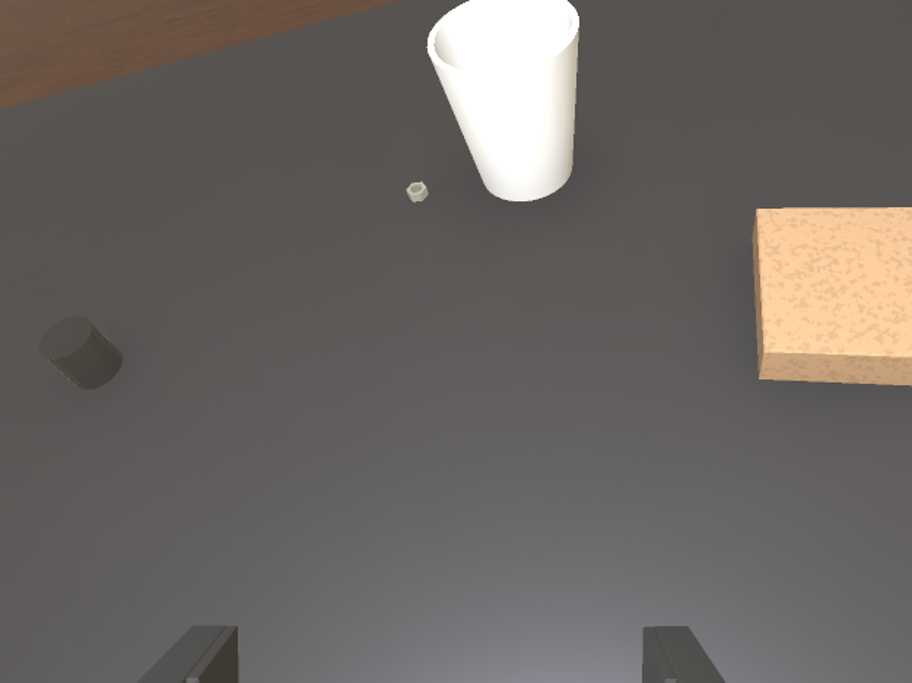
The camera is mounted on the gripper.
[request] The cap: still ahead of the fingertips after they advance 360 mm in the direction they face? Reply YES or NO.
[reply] NO
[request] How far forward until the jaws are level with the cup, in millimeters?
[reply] 197
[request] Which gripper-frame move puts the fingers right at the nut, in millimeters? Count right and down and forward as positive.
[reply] (-32, -118, +270)
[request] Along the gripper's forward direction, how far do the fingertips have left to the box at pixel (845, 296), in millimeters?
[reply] 154
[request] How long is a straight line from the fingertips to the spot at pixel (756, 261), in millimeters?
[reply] 235
